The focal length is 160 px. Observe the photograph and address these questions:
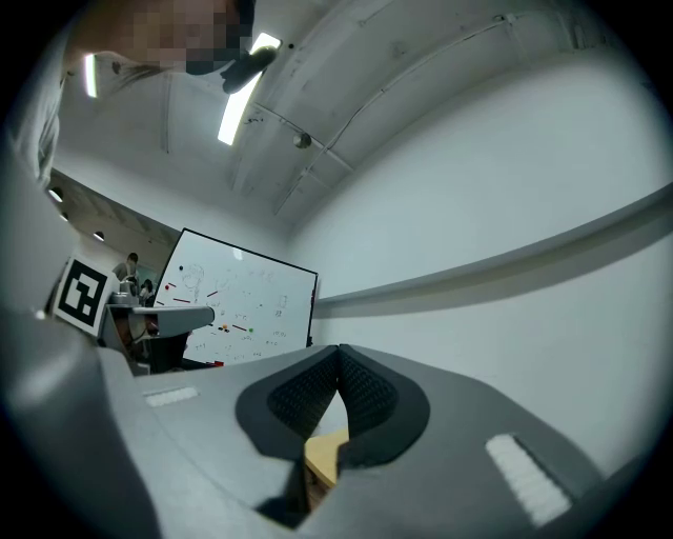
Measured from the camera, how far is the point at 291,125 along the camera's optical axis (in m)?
1.234

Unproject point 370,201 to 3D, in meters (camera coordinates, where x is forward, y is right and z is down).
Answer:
(1.243, 0.262, -0.533)

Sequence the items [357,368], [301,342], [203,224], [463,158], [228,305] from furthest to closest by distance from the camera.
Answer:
1. [203,224]
2. [301,342]
3. [228,305]
4. [463,158]
5. [357,368]

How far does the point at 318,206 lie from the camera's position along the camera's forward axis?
7.129 ft

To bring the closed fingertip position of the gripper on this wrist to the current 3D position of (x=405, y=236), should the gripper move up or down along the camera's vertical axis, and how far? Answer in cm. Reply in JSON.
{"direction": "up", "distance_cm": 22.5}

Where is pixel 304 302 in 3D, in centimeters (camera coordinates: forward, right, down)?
(125.5, -28.2, 29.9)

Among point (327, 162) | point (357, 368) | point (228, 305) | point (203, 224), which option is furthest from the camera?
point (203, 224)

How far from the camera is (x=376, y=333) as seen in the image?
3.201ft

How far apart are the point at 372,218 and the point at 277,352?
121.3 centimetres

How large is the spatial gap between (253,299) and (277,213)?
1.979m

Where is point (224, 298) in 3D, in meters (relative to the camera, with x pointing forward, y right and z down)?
(0.939, -0.786, 0.223)

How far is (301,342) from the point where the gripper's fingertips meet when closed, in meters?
1.196

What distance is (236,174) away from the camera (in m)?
1.992

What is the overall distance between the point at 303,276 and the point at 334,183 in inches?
53.12

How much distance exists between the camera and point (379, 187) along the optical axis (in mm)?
1216

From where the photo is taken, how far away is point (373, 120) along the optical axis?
1188 mm

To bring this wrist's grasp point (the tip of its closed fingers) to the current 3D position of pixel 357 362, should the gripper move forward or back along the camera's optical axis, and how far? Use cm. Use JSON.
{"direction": "back", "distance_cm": 2.8}

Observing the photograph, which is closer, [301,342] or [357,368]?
[357,368]

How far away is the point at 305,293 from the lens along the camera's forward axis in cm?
128.6

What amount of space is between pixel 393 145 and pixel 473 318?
60.96 inches

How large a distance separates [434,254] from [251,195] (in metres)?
2.928

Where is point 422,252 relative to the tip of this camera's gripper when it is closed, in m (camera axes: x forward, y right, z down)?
(0.648, 0.433, -0.124)

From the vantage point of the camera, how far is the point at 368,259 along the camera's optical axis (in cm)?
104.4

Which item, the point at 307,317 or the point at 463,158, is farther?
the point at 307,317

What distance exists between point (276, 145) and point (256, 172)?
1.931 feet

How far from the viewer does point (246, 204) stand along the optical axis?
2398 millimetres

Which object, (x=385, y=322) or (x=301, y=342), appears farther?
(x=301, y=342)
